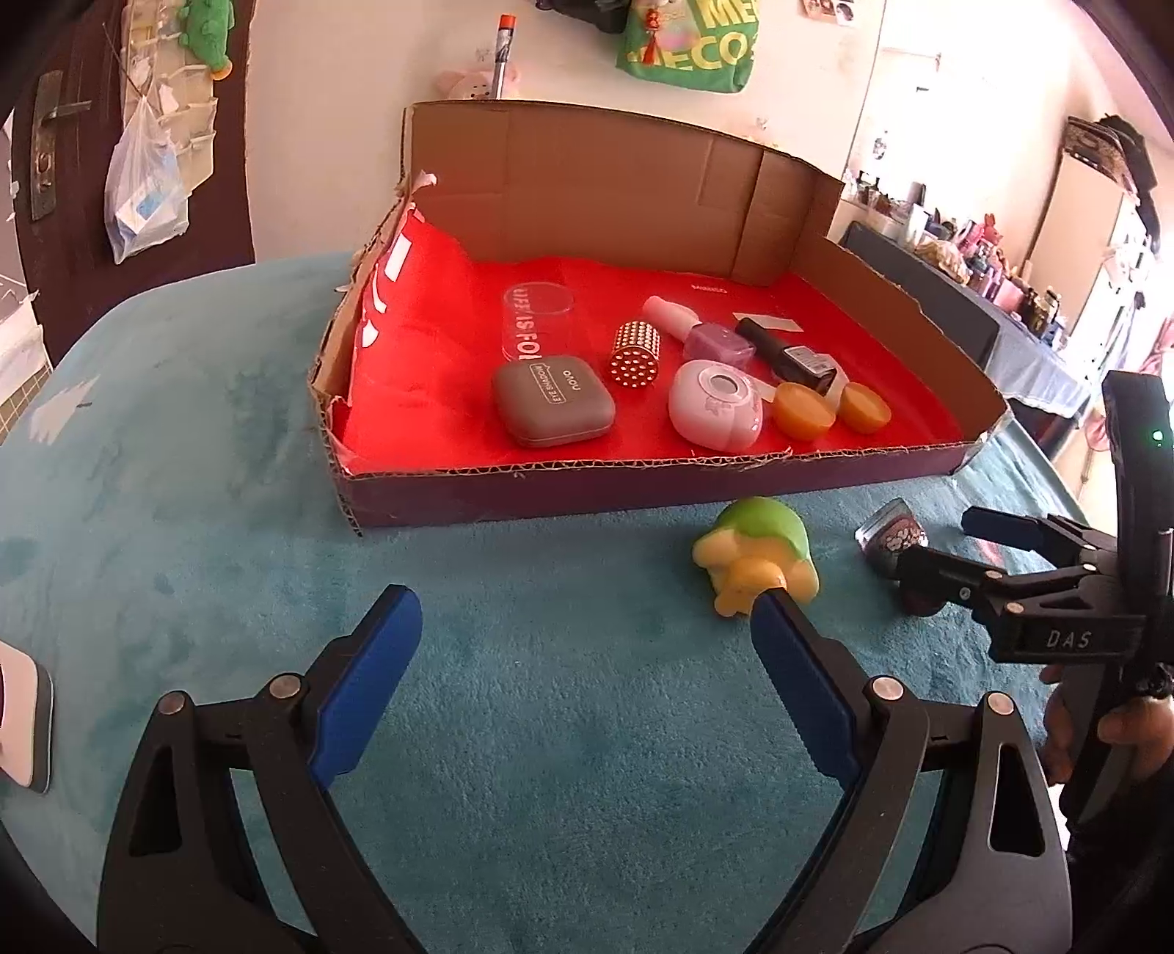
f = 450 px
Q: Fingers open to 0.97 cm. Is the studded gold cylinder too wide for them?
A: Yep
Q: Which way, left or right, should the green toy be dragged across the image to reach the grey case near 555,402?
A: Left
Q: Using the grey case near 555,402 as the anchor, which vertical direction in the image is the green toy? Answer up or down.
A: Down
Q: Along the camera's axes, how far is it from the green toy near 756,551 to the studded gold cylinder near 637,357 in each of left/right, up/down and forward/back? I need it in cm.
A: Left by 3.0 cm, up by 8.2 cm, forward by 7.8 cm
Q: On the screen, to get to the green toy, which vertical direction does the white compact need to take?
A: Down
